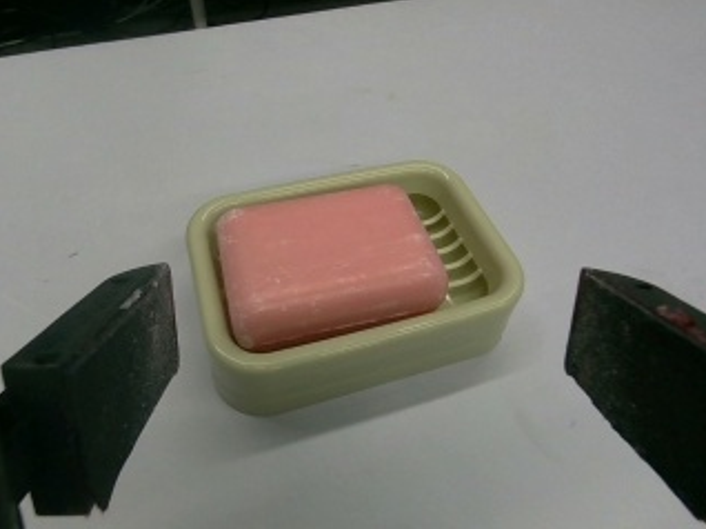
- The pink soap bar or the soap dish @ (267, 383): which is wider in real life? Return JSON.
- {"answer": "soap dish"}
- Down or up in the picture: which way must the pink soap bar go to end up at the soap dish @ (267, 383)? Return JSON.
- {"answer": "down"}
